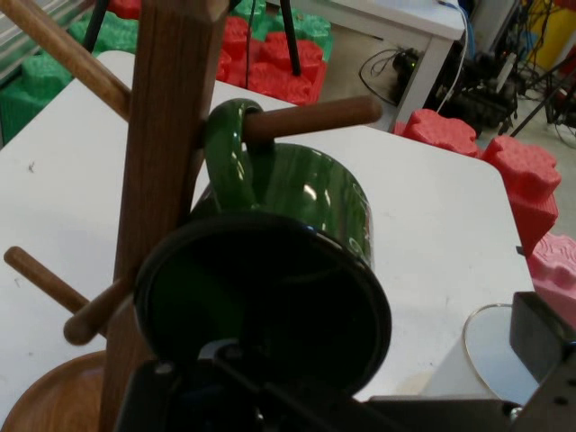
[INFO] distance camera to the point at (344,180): 20.8 cm
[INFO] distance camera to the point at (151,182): 19.3 cm
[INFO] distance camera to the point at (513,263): 64.5 cm
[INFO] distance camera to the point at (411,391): 46.0 cm
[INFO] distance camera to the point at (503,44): 219.1 cm
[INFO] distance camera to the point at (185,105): 17.4 cm
